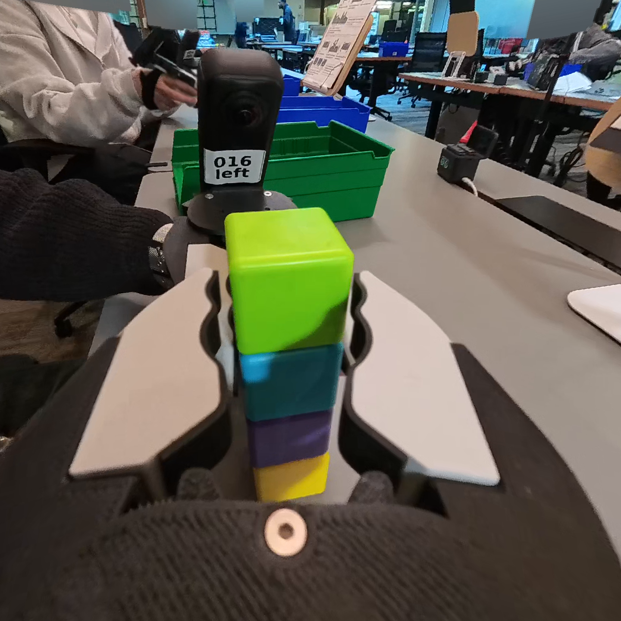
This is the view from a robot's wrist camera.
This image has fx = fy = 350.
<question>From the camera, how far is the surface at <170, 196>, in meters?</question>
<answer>Around 0.576 m.</answer>
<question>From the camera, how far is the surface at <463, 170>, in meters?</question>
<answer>Around 0.653 m.</answer>
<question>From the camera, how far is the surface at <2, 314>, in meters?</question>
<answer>Around 1.338 m.</answer>
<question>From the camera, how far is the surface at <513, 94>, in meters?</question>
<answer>Around 2.050 m.</answer>
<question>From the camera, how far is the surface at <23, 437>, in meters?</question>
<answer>Around 0.064 m.</answer>
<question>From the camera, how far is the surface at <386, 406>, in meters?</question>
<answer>Around 0.077 m.</answer>
